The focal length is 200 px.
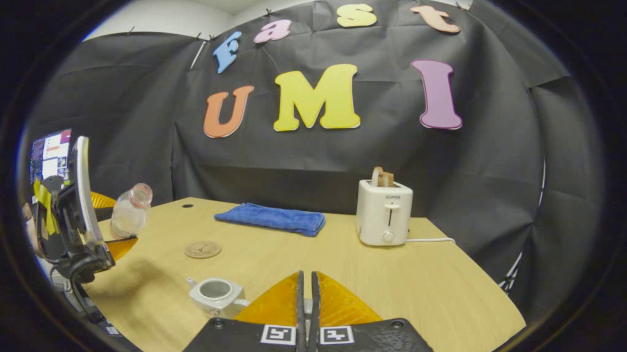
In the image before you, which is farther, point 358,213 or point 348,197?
point 348,197

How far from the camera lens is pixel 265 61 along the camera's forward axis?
76.4 centimetres

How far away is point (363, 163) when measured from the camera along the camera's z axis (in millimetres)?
630

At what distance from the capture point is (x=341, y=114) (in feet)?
2.12

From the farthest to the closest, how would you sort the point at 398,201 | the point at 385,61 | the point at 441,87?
the point at 385,61, the point at 441,87, the point at 398,201

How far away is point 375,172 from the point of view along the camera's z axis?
555mm

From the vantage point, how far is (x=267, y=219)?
561 millimetres

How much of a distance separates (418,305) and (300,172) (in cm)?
60.5

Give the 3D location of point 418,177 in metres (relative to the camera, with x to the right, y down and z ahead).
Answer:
(0.340, 0.000, 0.570)

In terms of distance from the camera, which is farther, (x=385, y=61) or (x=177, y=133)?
(x=177, y=133)

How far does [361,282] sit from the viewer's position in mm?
284

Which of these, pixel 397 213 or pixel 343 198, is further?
pixel 343 198

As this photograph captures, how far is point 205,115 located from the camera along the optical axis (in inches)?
34.38

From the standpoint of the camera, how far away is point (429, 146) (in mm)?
530

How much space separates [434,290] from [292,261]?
0.935 ft

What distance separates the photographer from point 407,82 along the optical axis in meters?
0.53

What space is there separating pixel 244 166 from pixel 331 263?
1.954ft

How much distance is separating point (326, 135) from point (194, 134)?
71.5 centimetres

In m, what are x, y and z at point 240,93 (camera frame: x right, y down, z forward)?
(-0.342, -0.454, 0.806)

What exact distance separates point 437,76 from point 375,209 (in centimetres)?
54.4

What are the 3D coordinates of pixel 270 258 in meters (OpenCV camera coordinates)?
(-0.092, 0.196, 0.371)

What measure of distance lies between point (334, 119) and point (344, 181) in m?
0.25

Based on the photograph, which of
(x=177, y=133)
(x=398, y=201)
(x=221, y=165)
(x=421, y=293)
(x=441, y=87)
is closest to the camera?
(x=421, y=293)
